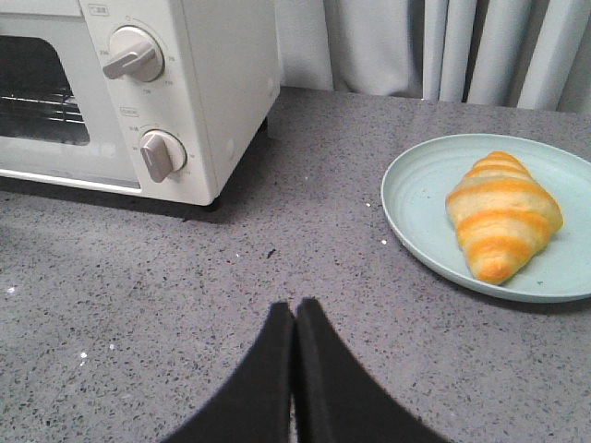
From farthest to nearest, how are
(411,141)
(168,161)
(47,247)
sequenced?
(411,141), (47,247), (168,161)

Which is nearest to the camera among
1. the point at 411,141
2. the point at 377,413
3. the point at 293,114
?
the point at 377,413

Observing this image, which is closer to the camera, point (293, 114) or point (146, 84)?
point (146, 84)

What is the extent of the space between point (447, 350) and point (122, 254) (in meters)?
0.26

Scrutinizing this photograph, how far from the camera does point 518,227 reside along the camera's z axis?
0.33 m

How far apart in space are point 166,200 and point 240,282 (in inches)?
5.19

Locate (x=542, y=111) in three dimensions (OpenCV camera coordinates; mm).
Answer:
(289, -120, 542)

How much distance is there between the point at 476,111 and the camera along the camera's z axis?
54.5 centimetres

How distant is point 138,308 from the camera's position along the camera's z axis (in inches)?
13.21

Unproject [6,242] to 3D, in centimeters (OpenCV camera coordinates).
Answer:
(-25.1, 2.6, 39.2)

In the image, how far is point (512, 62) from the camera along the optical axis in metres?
0.54

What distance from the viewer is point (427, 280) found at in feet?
1.14

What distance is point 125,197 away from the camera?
0.44m

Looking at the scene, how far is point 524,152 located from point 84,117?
1.315 feet

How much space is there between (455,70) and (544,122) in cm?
11.7

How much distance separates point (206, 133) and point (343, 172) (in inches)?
6.33

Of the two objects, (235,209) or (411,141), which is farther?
(411,141)

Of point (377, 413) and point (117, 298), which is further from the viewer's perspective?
point (117, 298)

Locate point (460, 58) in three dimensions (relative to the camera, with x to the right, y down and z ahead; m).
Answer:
(0.190, -0.181, 0.538)

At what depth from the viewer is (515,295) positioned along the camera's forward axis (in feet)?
1.00

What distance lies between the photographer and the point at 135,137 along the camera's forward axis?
0.36m

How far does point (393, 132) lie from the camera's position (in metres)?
0.52

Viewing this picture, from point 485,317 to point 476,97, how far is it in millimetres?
347
